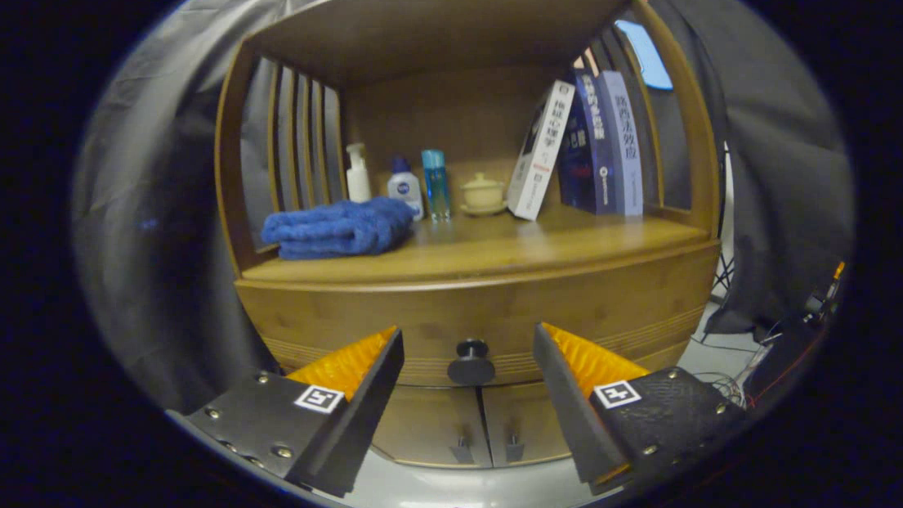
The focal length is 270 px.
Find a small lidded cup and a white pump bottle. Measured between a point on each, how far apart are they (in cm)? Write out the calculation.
Small lidded cup: pixel (483, 192), depth ≈ 43.6 cm
White pump bottle: pixel (358, 174), depth ≈ 47.6 cm
Gap across the image ≈ 24.2 cm
Depth gap = 47.6 − 43.6 = 4.0 cm
Distance = √(gap across the image² + depth gap²) = √(24.2² + 4.0²) = 24.5 cm
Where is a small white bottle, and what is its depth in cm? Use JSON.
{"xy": [404, 186], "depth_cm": 47.5}
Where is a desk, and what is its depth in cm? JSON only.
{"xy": [562, 237], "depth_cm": 27.3}
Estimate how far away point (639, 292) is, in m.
0.204
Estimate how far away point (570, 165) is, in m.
0.443
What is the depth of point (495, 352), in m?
0.217
